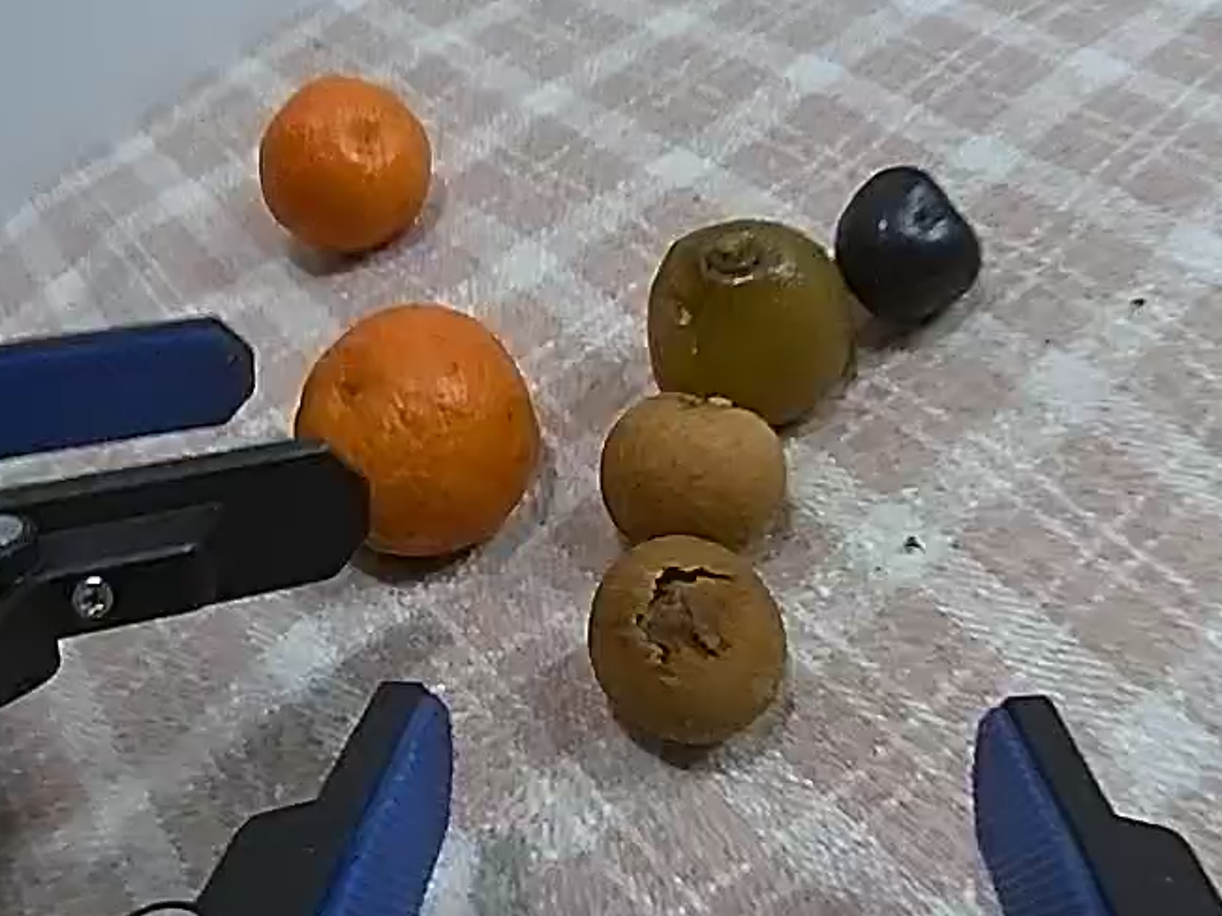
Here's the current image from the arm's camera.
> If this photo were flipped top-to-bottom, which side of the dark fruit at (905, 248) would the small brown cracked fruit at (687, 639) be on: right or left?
left
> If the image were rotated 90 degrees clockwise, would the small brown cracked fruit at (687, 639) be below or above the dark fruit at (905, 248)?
above
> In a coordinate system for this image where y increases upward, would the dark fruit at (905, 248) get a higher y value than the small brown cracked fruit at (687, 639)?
yes
